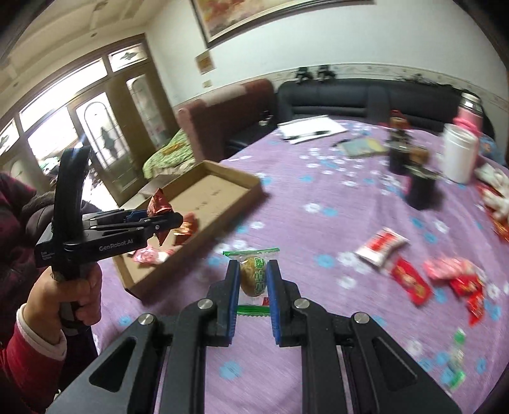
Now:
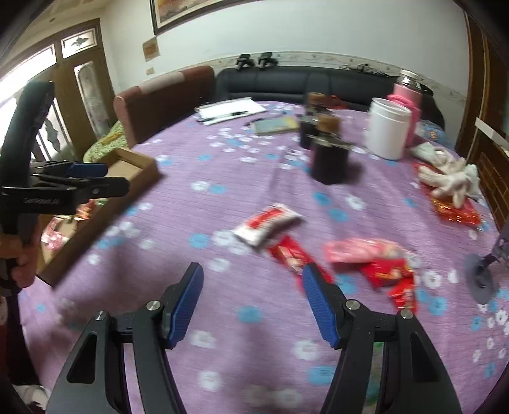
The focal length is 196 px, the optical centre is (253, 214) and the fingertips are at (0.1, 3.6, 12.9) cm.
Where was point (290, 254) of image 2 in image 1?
[405, 273]
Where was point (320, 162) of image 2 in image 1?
[413, 190]
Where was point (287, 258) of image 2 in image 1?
[402, 276]
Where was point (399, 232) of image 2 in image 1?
[472, 252]
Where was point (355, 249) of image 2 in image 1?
[445, 266]
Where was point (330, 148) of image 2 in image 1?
[424, 179]
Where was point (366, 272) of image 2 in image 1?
[453, 285]
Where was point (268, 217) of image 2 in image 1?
[385, 241]
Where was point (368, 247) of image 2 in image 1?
[453, 265]
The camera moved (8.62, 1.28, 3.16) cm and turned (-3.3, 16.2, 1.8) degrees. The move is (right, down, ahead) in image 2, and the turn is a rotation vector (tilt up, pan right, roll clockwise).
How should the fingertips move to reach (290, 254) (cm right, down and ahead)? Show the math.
Match in image 1: (405, 273)
Lens distortion: too large to triangulate
Estimated depth ~ 17.7 cm
Right of the camera ~ 3.4 cm
Down from the camera ~ 3.8 cm
From the fingertips = (right, down, depth) - fingertips = (3.4, 3.8, 17.7) - (0.1, 3.6, 12.9) = (3.3, 0.2, 4.8) cm
Would closing now pinch that exact spot? no
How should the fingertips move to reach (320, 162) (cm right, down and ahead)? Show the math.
Match in image 1: (413, 190)
Lens distortion: too large to triangulate
Estimated depth ~ 24.9 cm
Right of the camera ~ 9.2 cm
Down from the camera ~ -7.0 cm
From the fingertips = (right, down, depth) - fingertips = (9.2, -7.0, 24.9) - (0.1, 3.6, 12.9) = (9.1, -10.6, 12.0) cm
Would closing now pinch that exact spot? no
